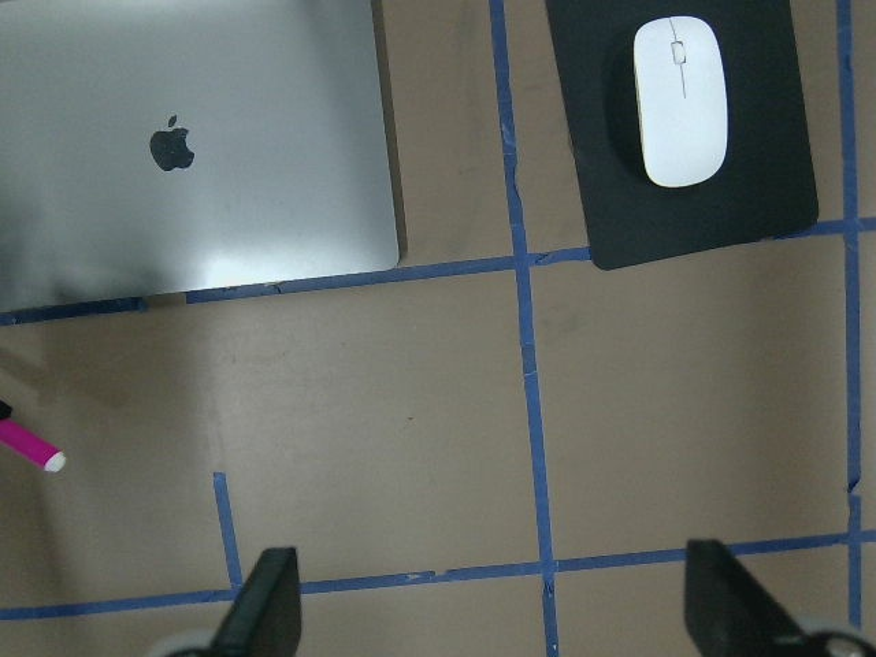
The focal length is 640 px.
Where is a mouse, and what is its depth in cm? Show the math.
Location: (676, 51)
Opposite edges: (638, 105), (725, 97)
Span in pixels = √((725 − 638)² + (105 − 97)²) = 87 px
Physical span ≈ 5.8 cm
Distance = focal length × physical span / span in pixels = 640 × 5.8 / 87 = 42.7 cm
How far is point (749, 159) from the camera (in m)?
0.449
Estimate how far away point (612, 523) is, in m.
0.491
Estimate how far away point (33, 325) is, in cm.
47.9
